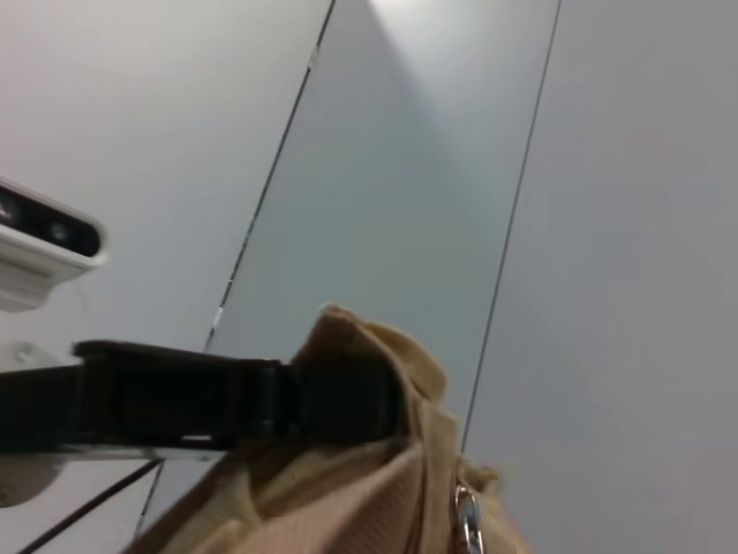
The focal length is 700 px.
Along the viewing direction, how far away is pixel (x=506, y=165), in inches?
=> about 28.3 inches
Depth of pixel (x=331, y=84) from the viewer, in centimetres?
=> about 100.1 centimetres
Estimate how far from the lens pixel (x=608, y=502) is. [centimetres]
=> about 50.9 centimetres
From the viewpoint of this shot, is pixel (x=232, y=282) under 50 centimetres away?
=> nope
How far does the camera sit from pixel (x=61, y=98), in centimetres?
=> about 77.3 centimetres
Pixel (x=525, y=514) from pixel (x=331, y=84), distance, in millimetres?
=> about 672 millimetres
